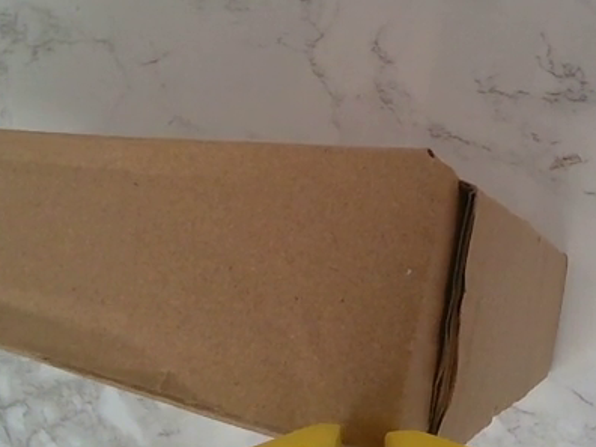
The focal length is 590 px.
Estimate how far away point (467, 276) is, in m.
0.120
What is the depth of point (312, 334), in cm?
11.0
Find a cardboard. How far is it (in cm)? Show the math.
Pixel: (273, 289)
Endpoints: (214, 415), (227, 143)
Size in the image = √((227 - 214)² + (415 - 143)²) = 272 px
True size ≈ 5.6 cm
Depth = focal length · true size / size in the image = 590 · 5.6 / 272 = 12.1 cm
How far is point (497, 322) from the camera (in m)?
0.149
